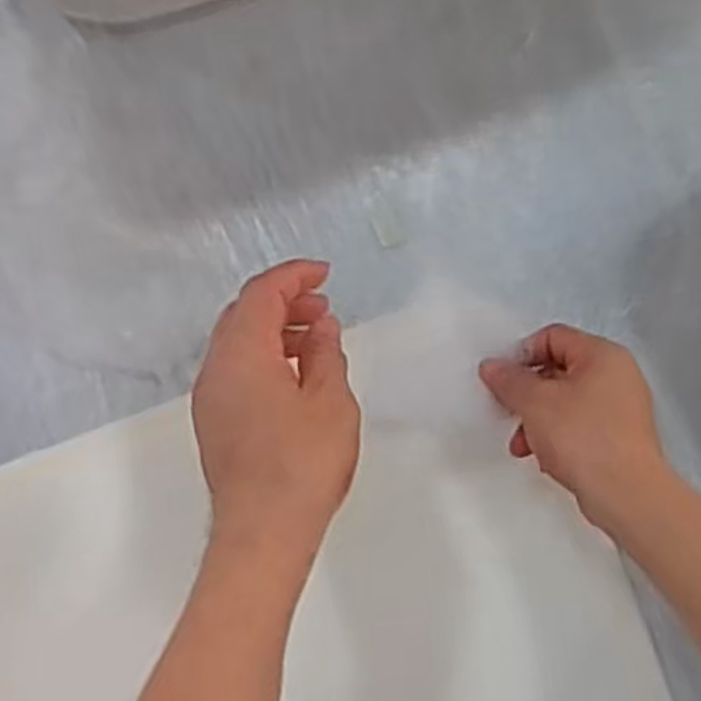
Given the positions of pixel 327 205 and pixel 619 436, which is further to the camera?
pixel 327 205

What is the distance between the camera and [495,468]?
644 millimetres

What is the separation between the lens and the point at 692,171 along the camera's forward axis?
2.301 feet

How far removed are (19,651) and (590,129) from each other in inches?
21.82

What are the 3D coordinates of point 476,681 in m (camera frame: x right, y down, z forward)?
(0.088, 0.229, 0.657)

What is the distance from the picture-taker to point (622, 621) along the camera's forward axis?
2.050 ft

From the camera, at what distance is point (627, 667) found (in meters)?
0.62

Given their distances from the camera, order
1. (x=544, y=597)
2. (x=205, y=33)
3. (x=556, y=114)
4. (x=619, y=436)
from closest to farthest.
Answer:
1. (x=619, y=436)
2. (x=544, y=597)
3. (x=556, y=114)
4. (x=205, y=33)

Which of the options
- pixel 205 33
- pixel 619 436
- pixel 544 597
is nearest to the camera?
pixel 619 436

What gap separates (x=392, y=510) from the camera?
0.66 m

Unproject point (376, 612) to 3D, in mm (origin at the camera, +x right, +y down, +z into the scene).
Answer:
(19, 182, 669)

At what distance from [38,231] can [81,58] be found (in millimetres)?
137

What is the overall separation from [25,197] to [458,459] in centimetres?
39.8

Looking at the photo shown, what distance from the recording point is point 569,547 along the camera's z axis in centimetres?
63.5

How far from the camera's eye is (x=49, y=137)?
80.2cm

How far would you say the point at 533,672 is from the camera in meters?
0.65

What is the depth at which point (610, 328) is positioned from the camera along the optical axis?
69.6 centimetres

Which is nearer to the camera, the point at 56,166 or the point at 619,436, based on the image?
the point at 619,436

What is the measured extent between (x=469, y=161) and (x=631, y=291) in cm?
15.8

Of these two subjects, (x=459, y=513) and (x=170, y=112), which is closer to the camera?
(x=459, y=513)

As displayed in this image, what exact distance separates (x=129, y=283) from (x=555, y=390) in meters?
0.38

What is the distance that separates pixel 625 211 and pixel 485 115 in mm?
130

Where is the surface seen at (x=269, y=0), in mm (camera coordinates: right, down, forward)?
(-59, -272, 800)
